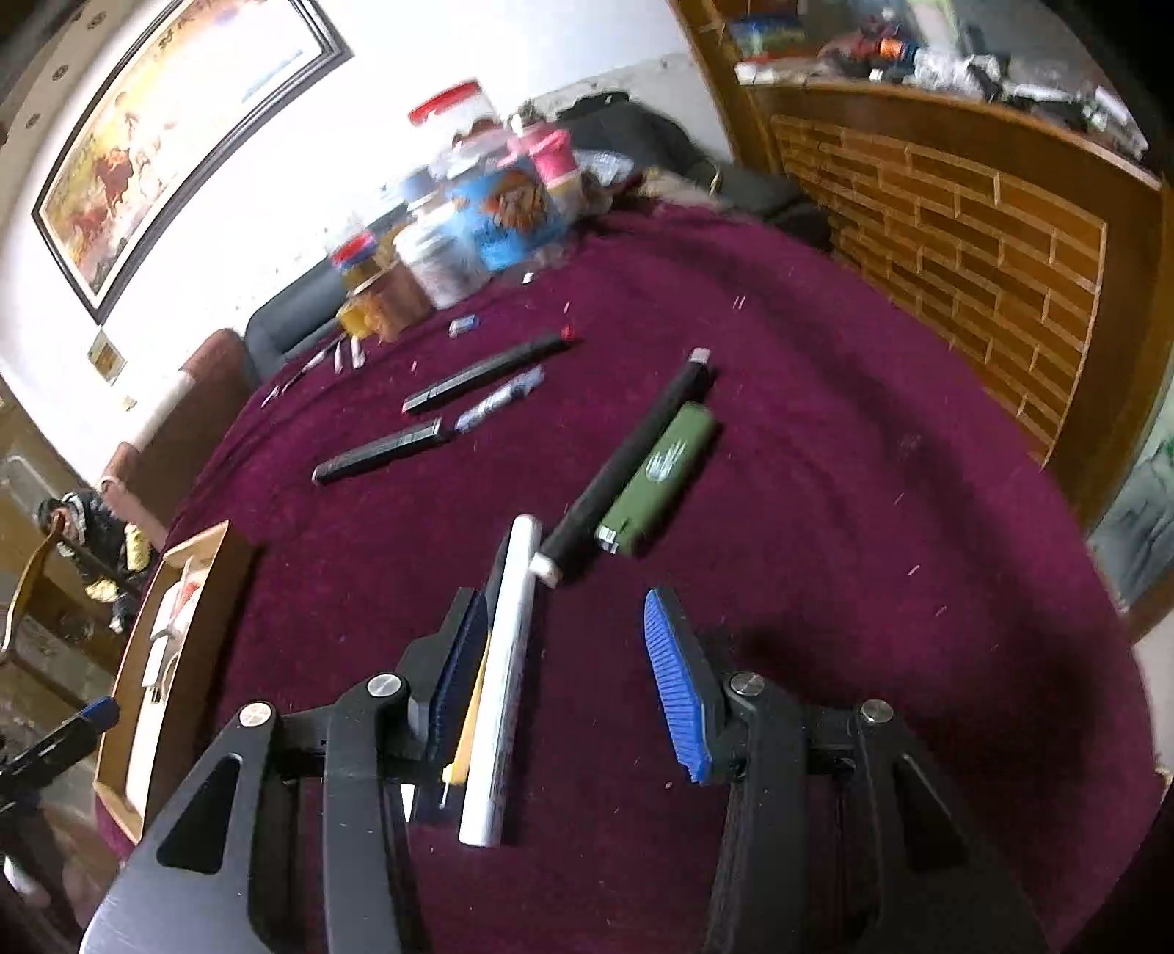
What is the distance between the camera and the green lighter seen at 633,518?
I'd estimate 18.1 cm.

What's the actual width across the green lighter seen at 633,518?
The green lighter seen at 633,518: about 2.1 cm.

